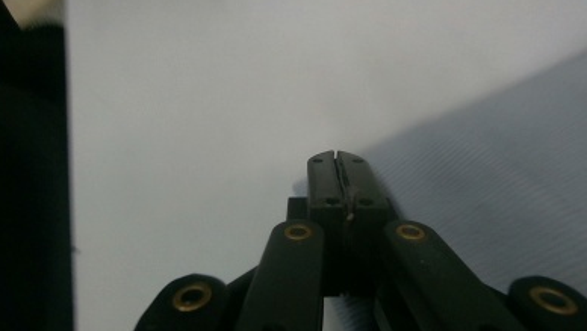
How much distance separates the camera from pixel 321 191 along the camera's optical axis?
86 millimetres

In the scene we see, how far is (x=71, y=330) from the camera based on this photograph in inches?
5.07

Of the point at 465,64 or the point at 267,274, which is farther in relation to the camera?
the point at 465,64

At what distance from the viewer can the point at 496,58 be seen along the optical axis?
14.9 centimetres

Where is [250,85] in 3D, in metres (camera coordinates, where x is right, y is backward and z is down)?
(-0.022, -0.165, -0.040)

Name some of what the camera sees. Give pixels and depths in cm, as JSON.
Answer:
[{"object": "garment", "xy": [512, 179], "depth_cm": 10.1}]

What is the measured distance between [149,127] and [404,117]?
123 mm

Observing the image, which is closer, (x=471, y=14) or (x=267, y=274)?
(x=267, y=274)

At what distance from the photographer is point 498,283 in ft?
0.285

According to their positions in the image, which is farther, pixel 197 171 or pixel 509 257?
pixel 197 171

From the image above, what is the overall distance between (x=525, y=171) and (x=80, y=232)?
0.174 meters

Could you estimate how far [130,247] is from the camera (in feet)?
0.455

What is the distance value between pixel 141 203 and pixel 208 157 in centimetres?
3.5

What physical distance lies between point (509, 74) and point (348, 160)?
0.322 feet

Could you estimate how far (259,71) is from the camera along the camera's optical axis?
0.552 feet

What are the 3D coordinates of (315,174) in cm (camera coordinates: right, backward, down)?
(0.6, -9.4, 0.3)

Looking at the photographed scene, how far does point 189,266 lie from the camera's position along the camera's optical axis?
131 millimetres

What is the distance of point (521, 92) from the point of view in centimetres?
12.6
